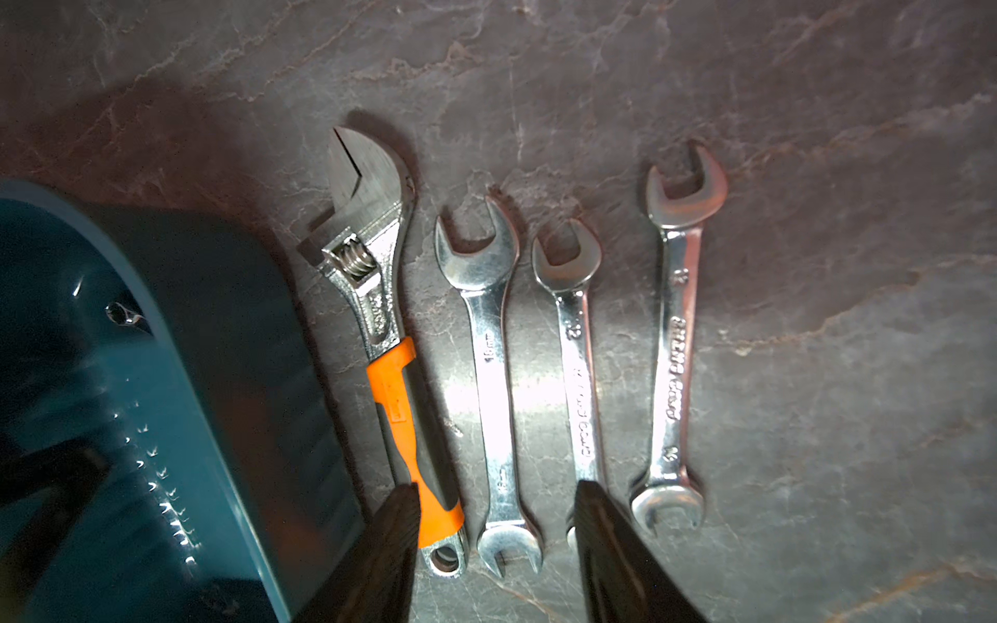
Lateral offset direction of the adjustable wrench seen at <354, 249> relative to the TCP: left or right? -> left
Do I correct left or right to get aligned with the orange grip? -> left
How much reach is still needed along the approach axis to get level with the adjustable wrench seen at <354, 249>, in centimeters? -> 7.6
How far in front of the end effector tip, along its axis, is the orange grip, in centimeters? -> 5.5
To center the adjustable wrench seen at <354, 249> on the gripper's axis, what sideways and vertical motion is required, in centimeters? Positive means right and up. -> -5.8, +4.3
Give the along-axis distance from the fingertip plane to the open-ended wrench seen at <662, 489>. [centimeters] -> 4.2
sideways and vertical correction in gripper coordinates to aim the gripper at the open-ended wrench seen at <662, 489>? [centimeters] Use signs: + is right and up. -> +7.4, -4.8
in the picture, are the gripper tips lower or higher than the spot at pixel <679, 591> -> higher
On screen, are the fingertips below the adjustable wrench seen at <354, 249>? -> yes
